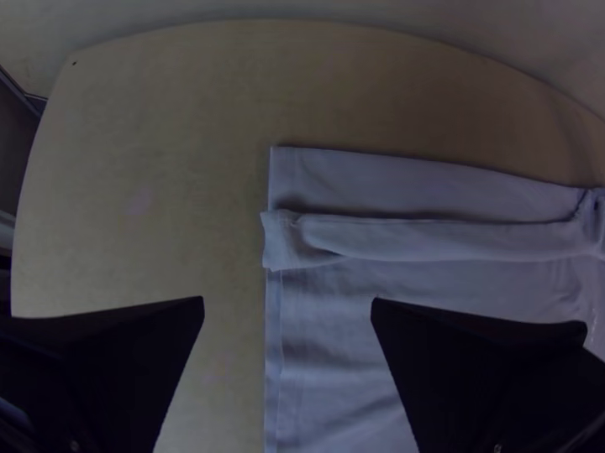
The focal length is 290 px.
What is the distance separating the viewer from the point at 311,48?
0.954ft

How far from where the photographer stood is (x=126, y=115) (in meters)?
0.244

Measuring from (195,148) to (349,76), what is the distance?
0.182 m

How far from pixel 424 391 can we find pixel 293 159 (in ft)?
0.705

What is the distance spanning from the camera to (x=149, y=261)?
21.6cm

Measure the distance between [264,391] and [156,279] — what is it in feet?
0.411

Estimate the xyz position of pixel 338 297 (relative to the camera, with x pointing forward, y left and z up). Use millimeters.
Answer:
(225, -29, -56)

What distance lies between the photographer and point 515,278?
24.9 centimetres

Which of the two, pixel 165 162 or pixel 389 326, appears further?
pixel 165 162

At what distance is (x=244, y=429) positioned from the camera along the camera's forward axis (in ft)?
0.624

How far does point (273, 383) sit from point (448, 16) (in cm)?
48.4

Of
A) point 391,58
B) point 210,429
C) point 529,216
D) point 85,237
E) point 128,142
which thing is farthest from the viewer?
point 391,58

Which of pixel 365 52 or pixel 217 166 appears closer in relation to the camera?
pixel 217 166

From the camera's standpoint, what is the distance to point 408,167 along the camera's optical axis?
10.35 inches

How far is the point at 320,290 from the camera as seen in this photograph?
0.226 meters

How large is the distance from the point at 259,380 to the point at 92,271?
0.172 m

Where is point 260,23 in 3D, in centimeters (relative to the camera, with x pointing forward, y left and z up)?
(29.3, 4.9, 25.3)

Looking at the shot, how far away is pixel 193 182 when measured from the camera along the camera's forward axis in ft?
0.773

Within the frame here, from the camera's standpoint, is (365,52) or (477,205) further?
(365,52)

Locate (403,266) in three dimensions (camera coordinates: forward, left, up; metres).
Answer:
(0.236, -0.086, -0.034)

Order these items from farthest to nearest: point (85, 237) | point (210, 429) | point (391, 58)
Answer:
1. point (391, 58)
2. point (85, 237)
3. point (210, 429)

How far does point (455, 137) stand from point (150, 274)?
34.3 centimetres

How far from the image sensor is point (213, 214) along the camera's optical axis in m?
0.231
